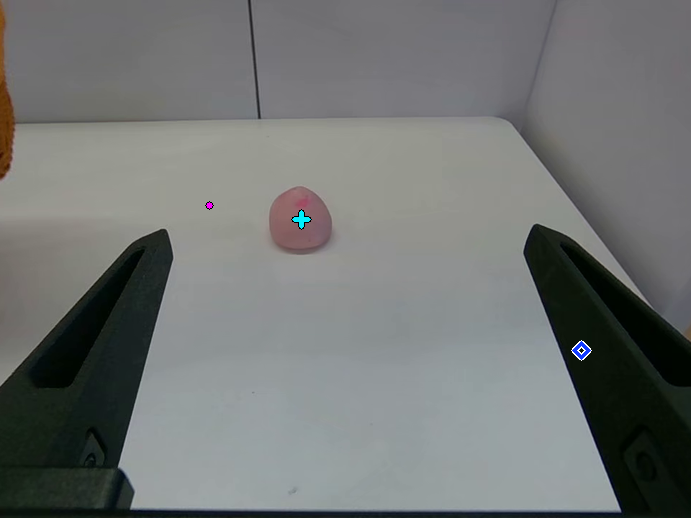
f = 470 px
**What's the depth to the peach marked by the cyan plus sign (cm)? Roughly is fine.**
40 centimeters

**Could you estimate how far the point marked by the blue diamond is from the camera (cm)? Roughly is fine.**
10 centimeters

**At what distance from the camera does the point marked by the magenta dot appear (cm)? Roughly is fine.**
49 centimeters

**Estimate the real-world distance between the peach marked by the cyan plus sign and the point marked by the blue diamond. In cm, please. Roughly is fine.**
32 centimeters

